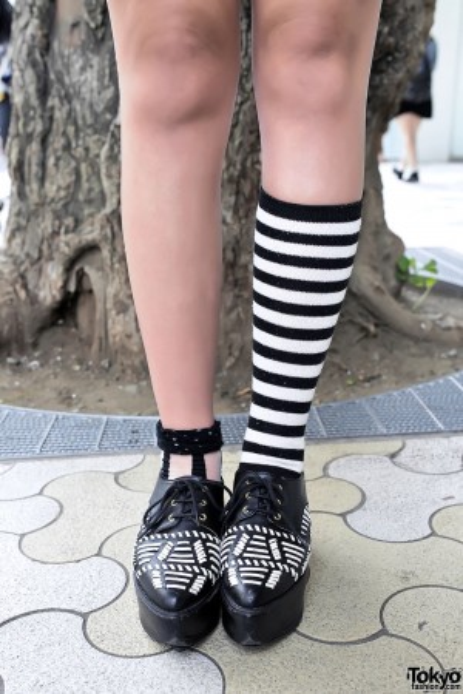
width of the black ruffled ankle sock at <189, 446> in scene ... 6.7 centimeters
width of the black and white striped sock at <294, 320> in scene ... 8.2 centimeters
the black platform shoe at <181, 557> real width ... 8.5 centimeters
the black platform shoe at <181, 557> depth ... 110.2 centimeters
